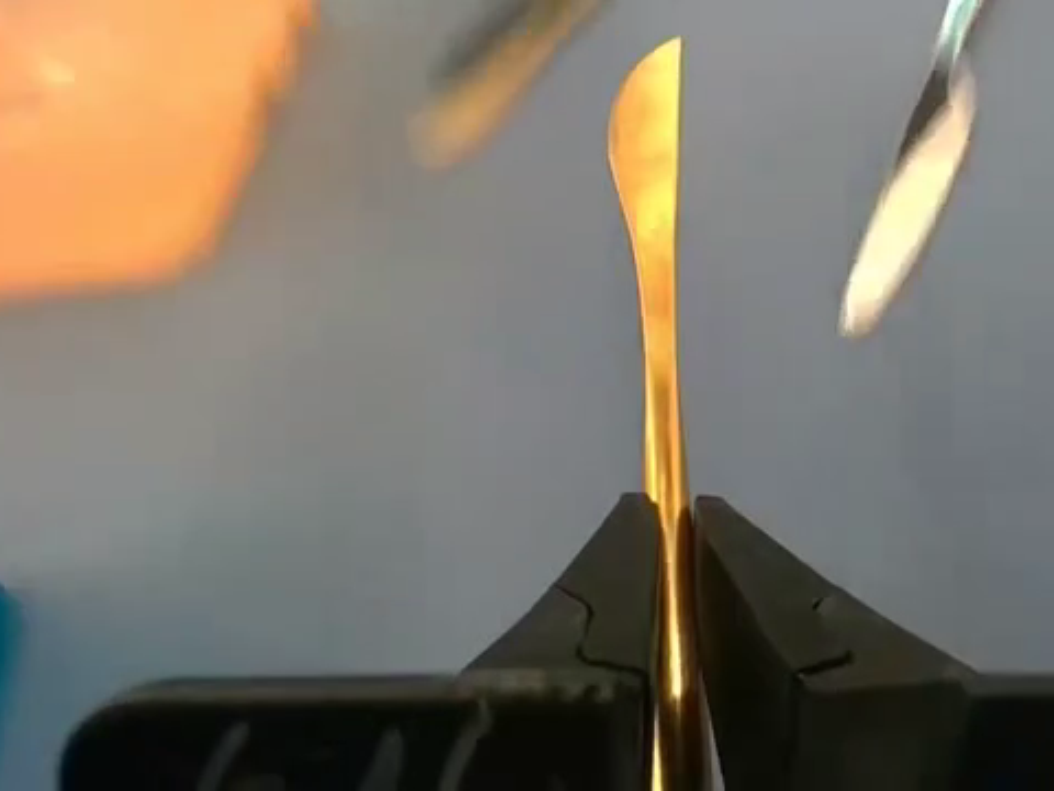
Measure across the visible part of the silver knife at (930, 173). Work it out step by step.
Actual span ~ 1.5 cm
Edges: (897, 162), (951, 181)
Span in the image = sqrt((951 - 897)**2 + (181 - 162)**2) = 57 px
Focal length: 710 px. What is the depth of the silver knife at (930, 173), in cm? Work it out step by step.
Distance from the camera = focal length * actual span / span in the image = 710 * 1.5 / 57 = 18.7 cm
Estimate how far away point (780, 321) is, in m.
0.177
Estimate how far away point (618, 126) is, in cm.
22.8
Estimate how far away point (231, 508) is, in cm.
17.3
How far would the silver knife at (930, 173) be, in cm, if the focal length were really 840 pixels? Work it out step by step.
Distance from the camera = focal length * actual span / span in the image = 840 * 1.5 / 57 = 22.1 cm
